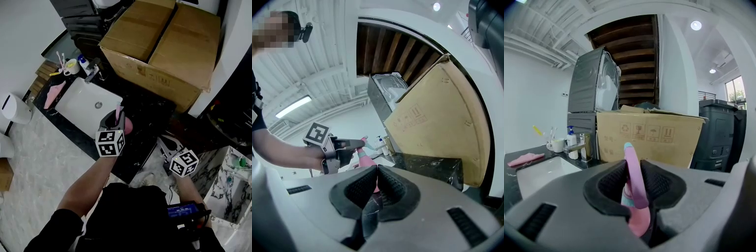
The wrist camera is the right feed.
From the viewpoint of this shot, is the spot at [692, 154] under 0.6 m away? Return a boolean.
true

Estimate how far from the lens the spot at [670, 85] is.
I'd estimate 0.870 m.

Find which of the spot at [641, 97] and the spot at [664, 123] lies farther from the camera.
That would be the spot at [641, 97].

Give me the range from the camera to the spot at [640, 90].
Roughly 2.080 m.

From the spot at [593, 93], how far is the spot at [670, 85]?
~0.980 m

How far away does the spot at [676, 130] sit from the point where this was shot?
I'd say 0.272 m.

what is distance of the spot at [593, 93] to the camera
Roughly 0.694 m from the viewpoint.

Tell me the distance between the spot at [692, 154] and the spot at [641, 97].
roughly 2.168 m

